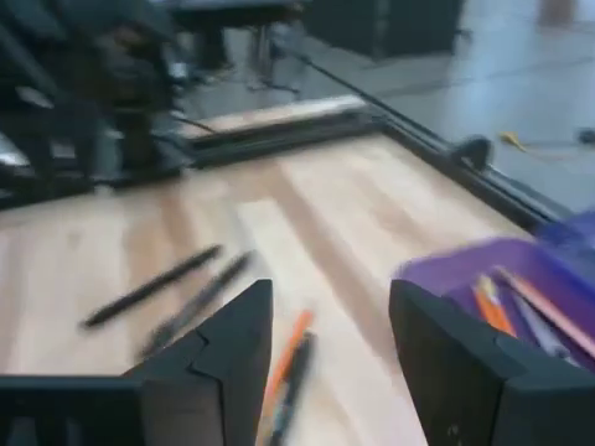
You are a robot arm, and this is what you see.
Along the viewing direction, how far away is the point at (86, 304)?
35.6 cm

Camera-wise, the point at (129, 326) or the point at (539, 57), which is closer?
the point at (129, 326)

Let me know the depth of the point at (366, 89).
345.2 cm

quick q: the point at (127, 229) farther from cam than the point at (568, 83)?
nope

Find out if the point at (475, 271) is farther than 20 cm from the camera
yep

